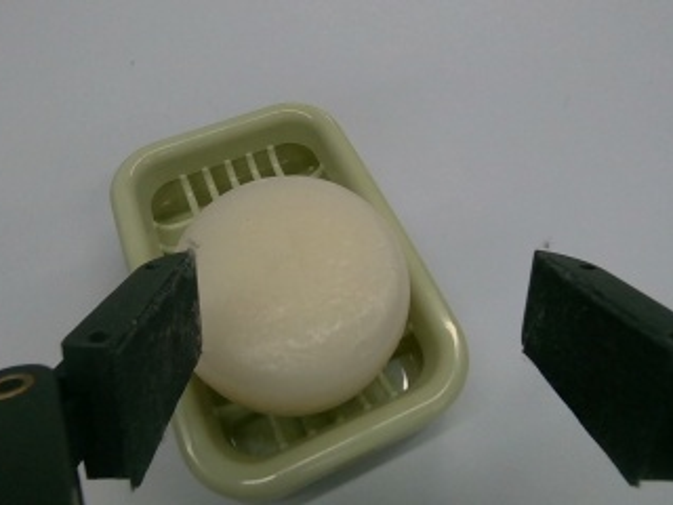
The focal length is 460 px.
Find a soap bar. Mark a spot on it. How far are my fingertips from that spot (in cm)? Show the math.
Where the fingertips would meet: pixel (352, 283), depth: about 11.4 cm
Soap bar: pixel (293, 243), depth: about 12.4 cm
Forward = object depth - fingertip depth = 12.4 - 11.4 = 1.0 cm
Right of the fingertips: about -1.5 cm
Down from the fingertips: about -1.0 cm
Straight-line distance = sqrt(forward^2 + right^2 + down^2) = sqrt(1.0^2 + (-1.5)^2 + (-1.0)^2) = 2.1 cm
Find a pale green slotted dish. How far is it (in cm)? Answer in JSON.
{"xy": [268, 468], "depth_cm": 11.6}
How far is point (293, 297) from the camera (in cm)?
11.7
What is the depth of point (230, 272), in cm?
12.1
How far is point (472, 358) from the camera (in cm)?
16.1
